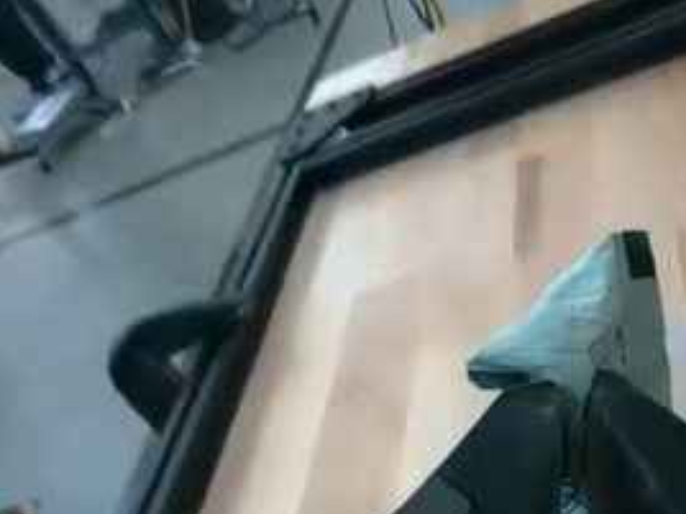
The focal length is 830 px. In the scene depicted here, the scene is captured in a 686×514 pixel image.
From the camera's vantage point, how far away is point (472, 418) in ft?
1.04

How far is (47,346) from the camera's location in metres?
2.76

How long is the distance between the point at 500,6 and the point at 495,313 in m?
0.33

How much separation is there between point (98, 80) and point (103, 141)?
11.17 inches

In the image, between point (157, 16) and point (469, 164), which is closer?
point (469, 164)

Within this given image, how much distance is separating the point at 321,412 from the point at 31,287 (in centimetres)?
304.1

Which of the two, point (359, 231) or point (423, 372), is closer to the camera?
point (423, 372)

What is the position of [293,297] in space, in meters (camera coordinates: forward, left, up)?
(0.457, 0.025, -0.022)

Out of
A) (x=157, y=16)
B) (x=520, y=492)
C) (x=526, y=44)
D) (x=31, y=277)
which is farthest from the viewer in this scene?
(x=157, y=16)

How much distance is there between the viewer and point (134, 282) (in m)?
2.79

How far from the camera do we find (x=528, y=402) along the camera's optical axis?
0.298ft

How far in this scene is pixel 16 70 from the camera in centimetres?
402.1

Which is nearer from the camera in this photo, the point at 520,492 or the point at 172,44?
the point at 520,492

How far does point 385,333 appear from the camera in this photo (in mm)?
388

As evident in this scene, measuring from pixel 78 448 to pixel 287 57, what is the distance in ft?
6.64

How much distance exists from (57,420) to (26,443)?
0.09 metres

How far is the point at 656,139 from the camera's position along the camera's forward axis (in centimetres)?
38.8

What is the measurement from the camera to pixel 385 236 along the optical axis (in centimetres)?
45.5

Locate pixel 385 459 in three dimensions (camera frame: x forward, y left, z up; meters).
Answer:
(0.327, -0.017, -0.079)

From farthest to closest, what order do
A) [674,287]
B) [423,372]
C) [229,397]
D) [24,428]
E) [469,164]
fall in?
[24,428] → [469,164] → [229,397] → [423,372] → [674,287]

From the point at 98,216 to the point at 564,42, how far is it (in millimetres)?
3115

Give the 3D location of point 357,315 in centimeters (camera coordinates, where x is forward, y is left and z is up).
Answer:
(41.1, -0.8, -2.9)

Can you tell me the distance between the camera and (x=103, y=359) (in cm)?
250.3
